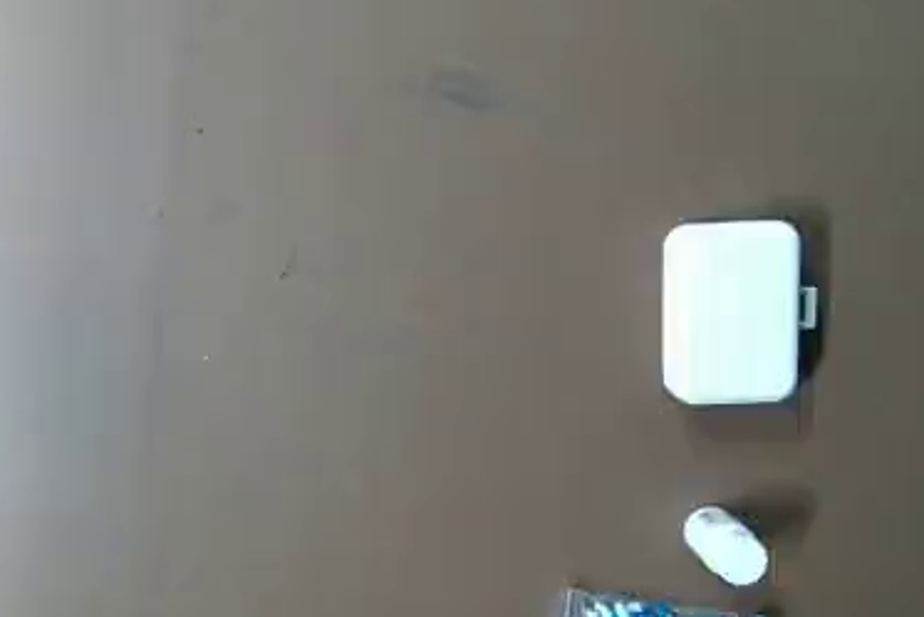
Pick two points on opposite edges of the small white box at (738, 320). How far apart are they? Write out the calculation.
Physical size ≈ 10.7 cm
Endpoints: (738, 221), (738, 402)
Size in pixels = 402 - 221 = 181 px
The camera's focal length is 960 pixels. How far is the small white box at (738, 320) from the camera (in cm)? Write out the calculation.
Distance from the camera = focal length × physical size / size in pixels = 960 × 10.7 / 181 = 56.8 cm
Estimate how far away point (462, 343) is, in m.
0.605
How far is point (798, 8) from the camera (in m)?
0.569
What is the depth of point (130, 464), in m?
0.623
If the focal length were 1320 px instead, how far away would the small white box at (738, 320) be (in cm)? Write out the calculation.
Distance from the camera = focal length × physical size / size in pixels = 1320 × 10.7 / 181 = 78.0 cm
